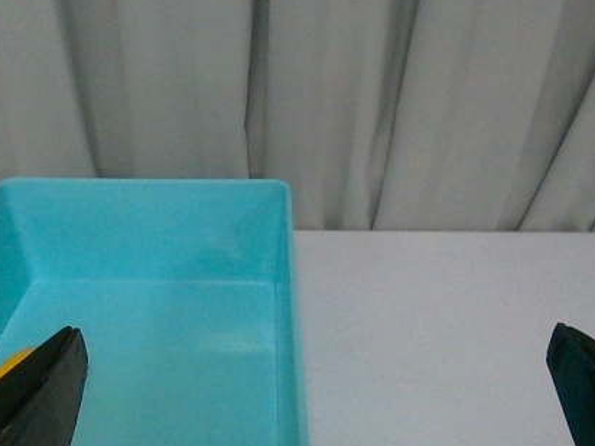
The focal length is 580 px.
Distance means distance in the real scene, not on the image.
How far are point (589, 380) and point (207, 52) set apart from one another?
1.322 feet

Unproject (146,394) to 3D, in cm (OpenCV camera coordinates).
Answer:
(-10.6, 12.0, 40.0)

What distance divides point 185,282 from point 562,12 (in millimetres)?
365

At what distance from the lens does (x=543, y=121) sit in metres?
0.504

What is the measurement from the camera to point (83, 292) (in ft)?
1.579

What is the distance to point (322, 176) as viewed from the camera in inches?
20.65

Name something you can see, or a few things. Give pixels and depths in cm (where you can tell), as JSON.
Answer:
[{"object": "bare white table", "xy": [444, 332], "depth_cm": 47.3}, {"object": "turquoise bin", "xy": [288, 289]}]

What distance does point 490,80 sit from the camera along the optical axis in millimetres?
469

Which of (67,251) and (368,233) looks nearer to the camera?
(67,251)

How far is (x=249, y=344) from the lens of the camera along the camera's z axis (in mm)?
445

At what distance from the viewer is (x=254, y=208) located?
1.476 feet

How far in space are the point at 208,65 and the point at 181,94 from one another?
35 millimetres

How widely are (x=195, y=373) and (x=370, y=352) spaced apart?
0.134 m

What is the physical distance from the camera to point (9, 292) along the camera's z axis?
451 mm

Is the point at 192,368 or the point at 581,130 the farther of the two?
the point at 581,130

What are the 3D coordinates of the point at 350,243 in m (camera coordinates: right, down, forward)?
(0.051, 0.020, 0.570)

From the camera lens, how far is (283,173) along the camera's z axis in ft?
1.701
